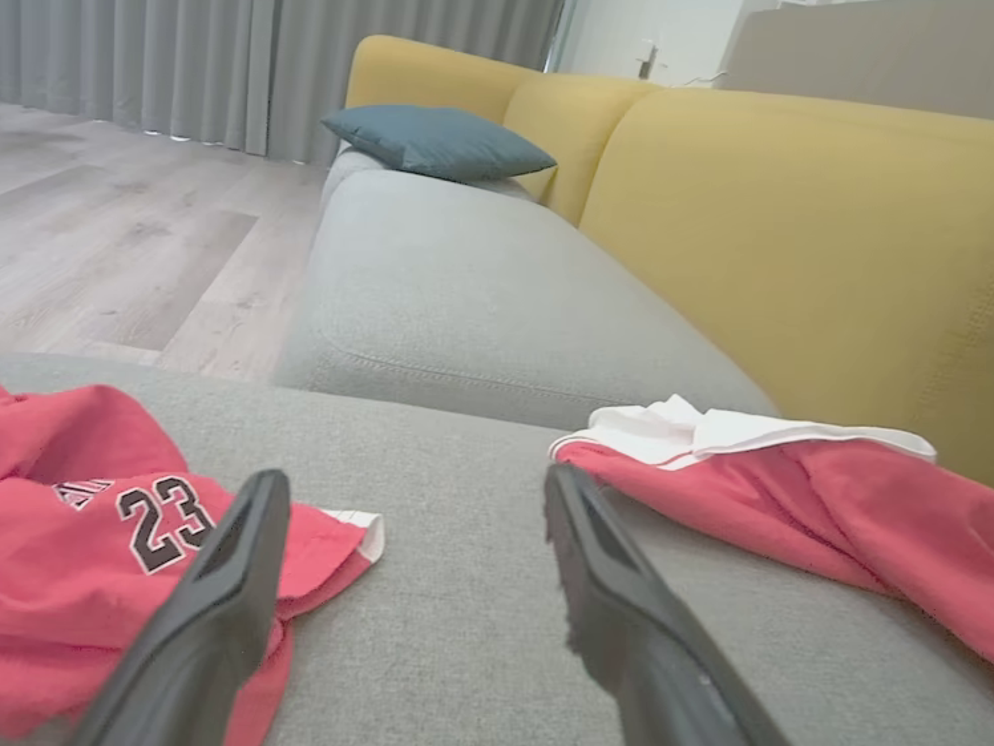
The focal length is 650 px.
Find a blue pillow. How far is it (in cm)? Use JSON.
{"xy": [439, 141], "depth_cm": 160.5}
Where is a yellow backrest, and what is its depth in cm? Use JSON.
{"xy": [958, 278], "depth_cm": 59.8}
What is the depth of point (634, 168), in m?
1.355
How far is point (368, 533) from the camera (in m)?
0.300
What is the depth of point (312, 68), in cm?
334.4
